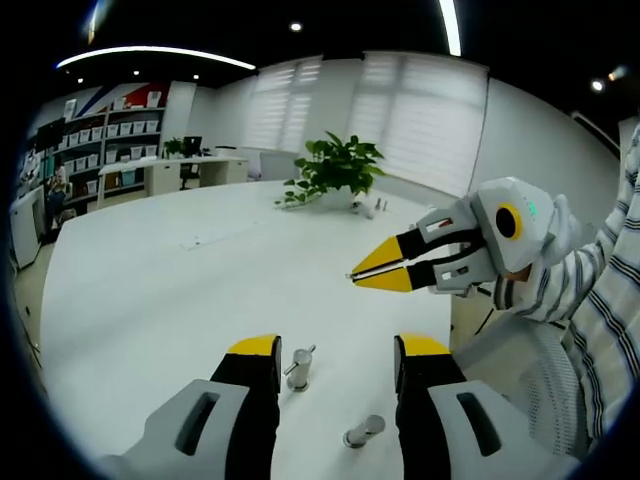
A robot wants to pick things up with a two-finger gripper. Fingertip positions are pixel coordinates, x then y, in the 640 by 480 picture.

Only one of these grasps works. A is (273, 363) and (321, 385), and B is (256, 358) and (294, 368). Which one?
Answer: A

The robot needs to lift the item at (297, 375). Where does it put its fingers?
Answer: [[277, 371], [317, 379]]

